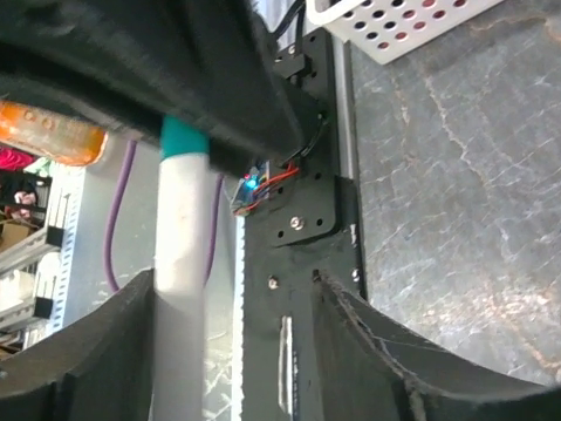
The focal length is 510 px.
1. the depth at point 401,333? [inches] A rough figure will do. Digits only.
4
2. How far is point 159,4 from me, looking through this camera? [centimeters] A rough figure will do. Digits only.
12
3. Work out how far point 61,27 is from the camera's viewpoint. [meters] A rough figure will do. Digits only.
0.10
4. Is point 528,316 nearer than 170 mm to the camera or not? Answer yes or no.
No.
